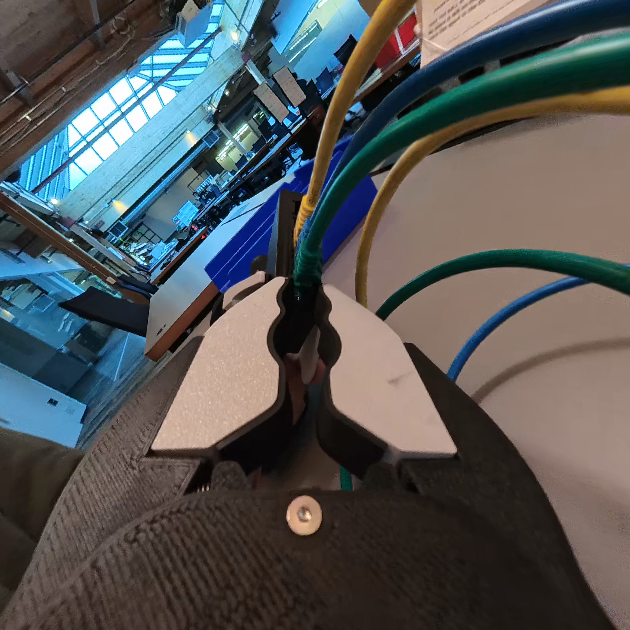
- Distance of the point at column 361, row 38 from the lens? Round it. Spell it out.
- three inches
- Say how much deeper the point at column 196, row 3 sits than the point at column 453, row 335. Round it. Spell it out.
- one hundred fifty-one inches
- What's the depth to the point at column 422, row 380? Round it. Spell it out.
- three inches
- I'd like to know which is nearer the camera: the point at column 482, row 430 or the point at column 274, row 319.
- the point at column 482, row 430
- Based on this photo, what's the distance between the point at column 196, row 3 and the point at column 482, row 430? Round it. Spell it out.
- two hundred forty-four inches
